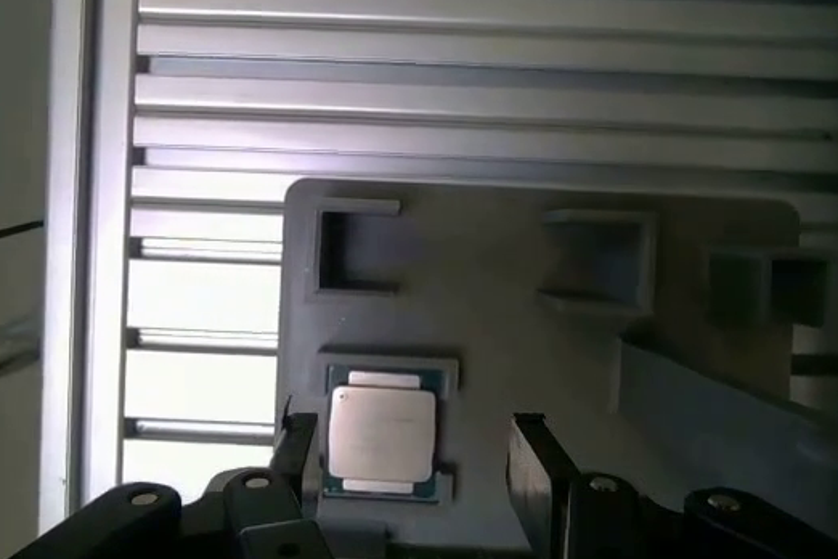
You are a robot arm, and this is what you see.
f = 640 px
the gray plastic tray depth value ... 0.266 m
